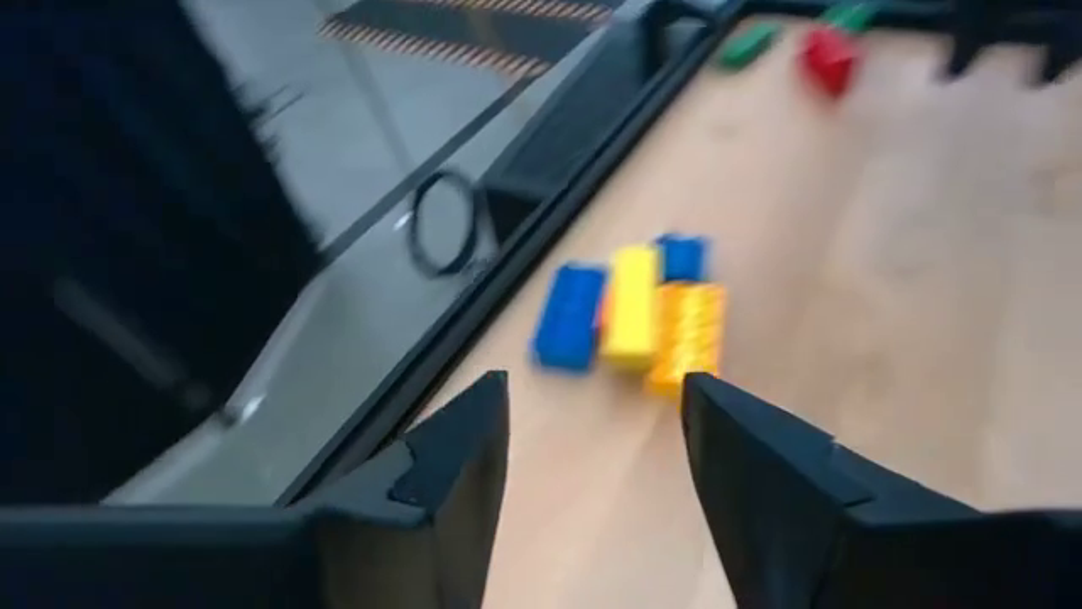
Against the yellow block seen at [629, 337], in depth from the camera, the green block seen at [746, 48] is farther.
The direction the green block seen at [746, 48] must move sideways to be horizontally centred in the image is left.
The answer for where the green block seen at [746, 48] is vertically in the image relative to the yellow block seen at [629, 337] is up.
